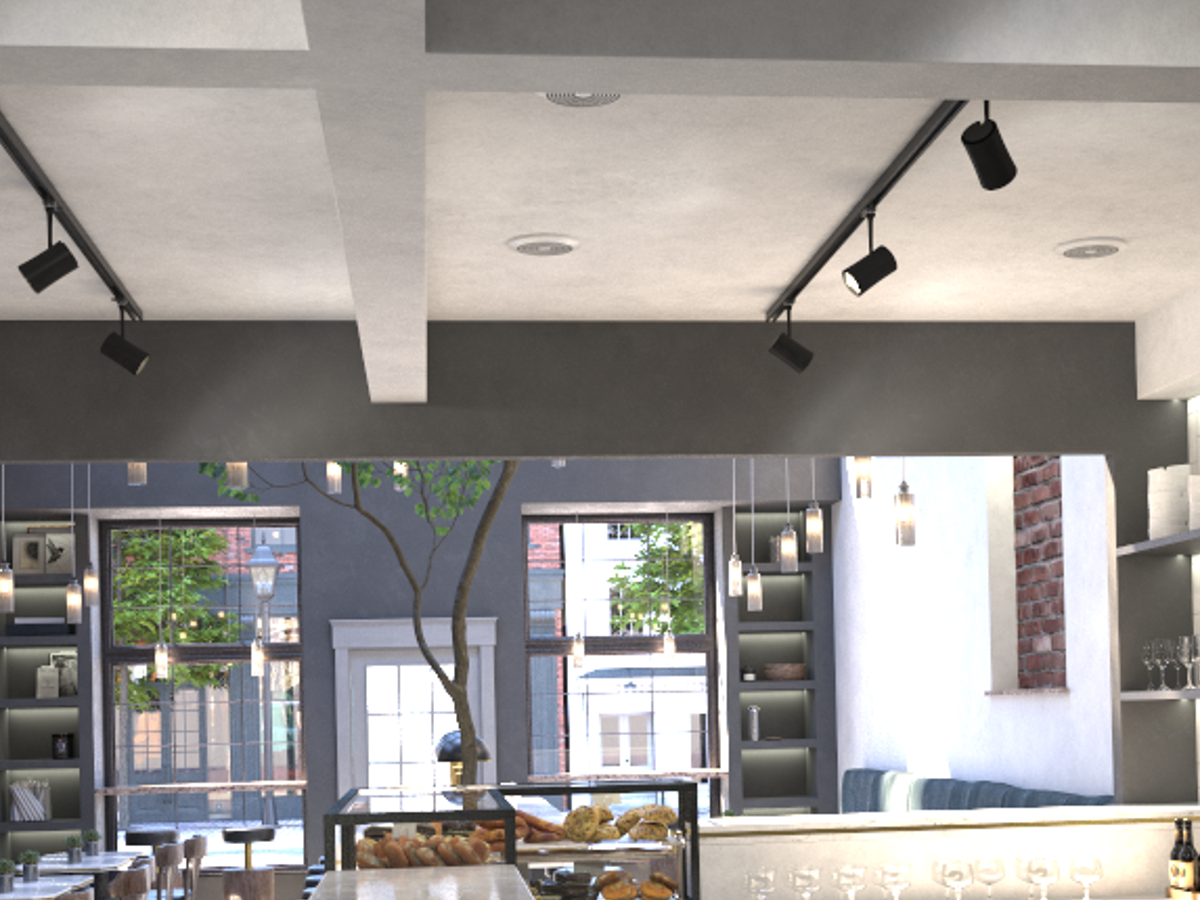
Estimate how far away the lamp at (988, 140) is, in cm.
417.5
